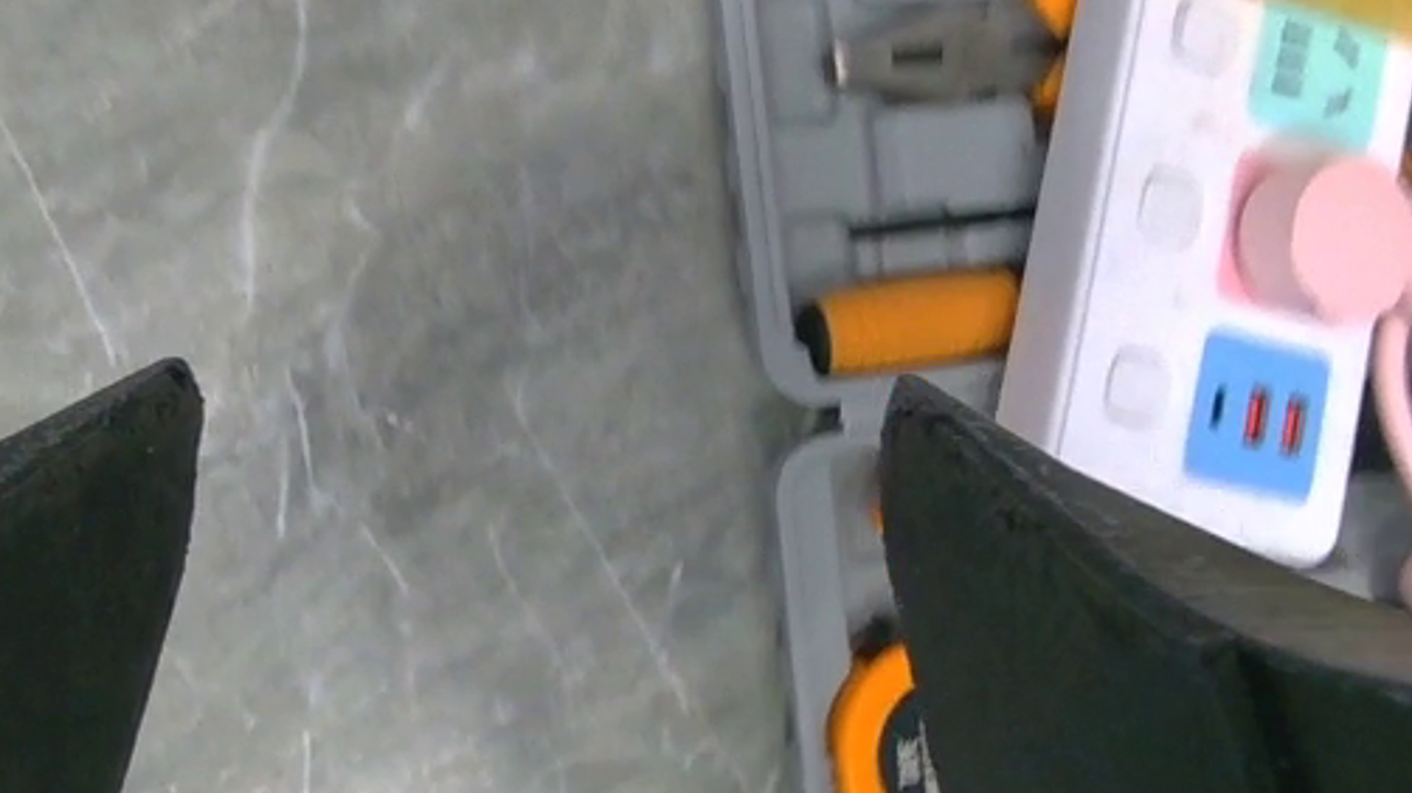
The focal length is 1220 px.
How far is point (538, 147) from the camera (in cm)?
31.4
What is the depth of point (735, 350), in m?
0.319
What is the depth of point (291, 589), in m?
0.301
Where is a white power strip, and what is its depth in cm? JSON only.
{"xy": [1182, 389], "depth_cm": 27.5}
